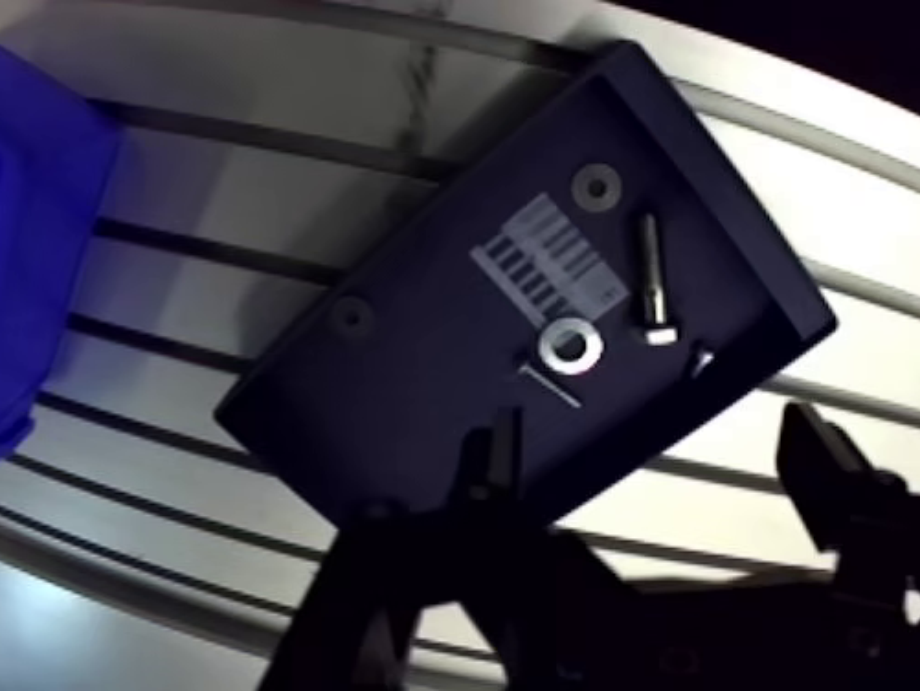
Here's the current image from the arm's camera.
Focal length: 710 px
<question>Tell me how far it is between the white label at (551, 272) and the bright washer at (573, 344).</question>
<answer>about 1.2 in</answer>
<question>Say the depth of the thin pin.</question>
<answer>about 10.8 in</answer>
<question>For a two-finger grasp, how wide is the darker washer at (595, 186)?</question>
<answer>about 0.7 in</answer>
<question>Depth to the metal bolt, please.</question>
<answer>about 9.7 in</answer>
